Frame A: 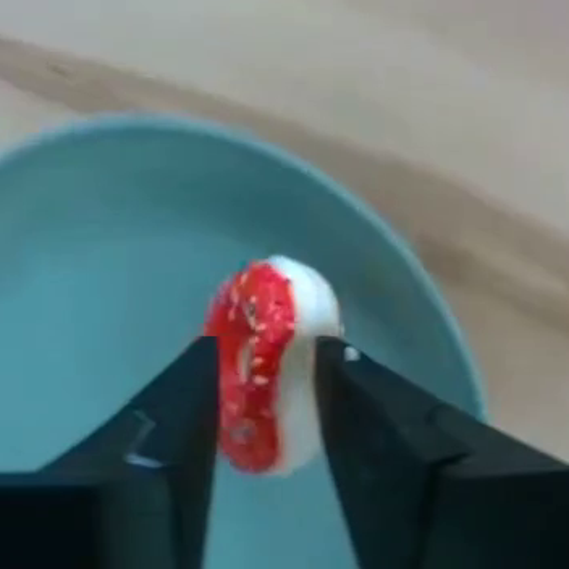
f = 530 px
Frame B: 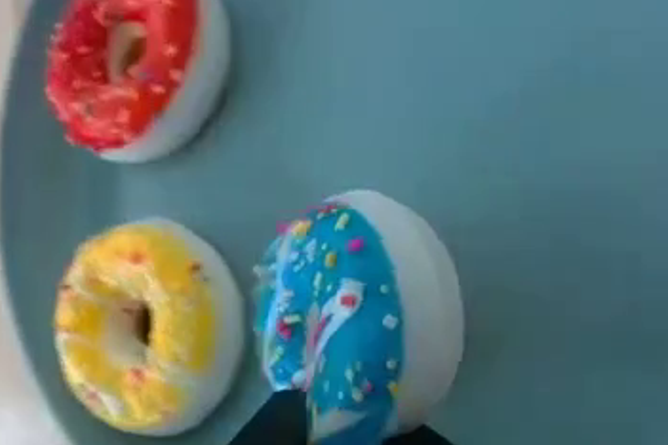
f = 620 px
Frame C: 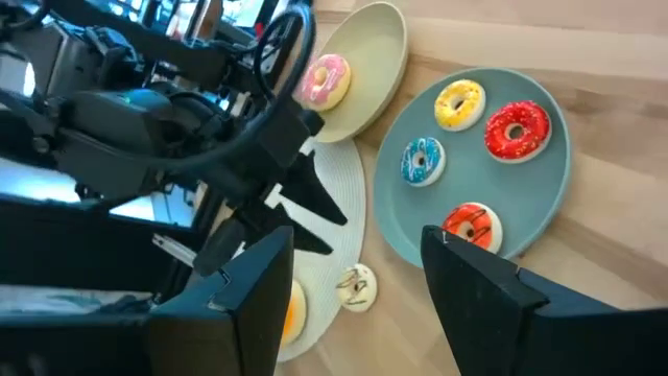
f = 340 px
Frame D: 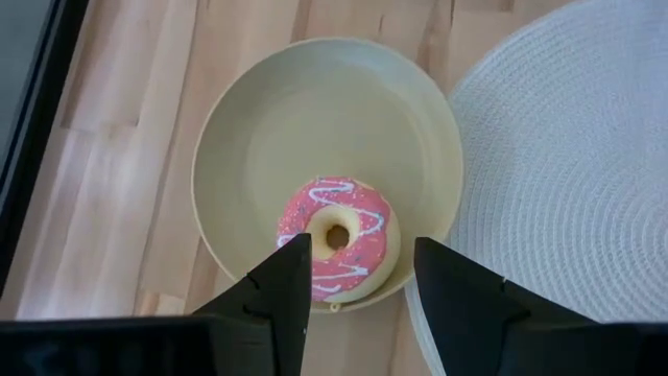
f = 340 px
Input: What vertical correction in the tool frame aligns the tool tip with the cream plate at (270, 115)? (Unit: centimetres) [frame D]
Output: up 2.0
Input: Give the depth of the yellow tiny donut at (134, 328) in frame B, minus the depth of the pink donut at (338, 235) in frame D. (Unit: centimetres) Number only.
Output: -8.6
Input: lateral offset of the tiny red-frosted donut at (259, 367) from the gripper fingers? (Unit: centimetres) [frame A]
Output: left 0.4
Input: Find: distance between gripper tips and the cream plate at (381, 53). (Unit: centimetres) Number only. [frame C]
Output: 38.8
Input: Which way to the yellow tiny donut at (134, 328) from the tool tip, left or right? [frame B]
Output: left
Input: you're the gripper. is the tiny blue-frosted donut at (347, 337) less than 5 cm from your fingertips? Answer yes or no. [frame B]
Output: Yes.
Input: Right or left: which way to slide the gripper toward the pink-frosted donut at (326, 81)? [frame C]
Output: left
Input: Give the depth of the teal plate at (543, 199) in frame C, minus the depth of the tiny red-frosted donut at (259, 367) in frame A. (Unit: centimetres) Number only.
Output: 14.1
